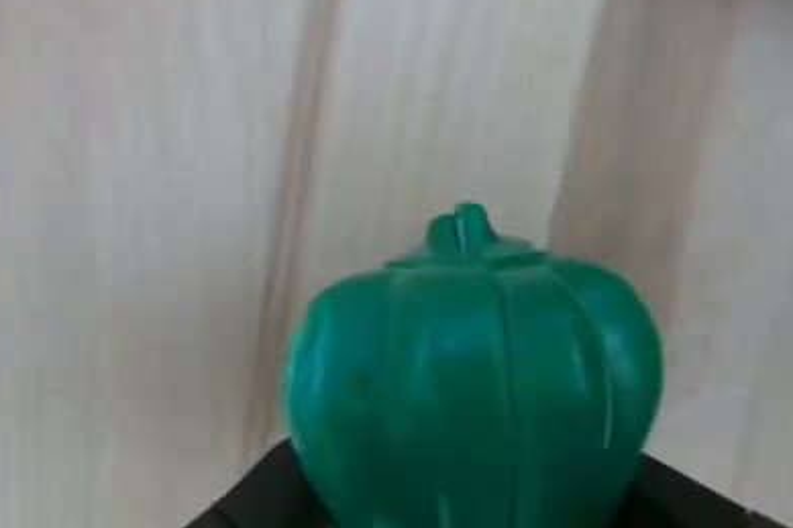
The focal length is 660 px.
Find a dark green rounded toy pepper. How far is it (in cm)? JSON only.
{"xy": [476, 380], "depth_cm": 8.1}
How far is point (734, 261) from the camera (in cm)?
12.3
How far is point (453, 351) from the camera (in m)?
0.081
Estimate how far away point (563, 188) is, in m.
0.117
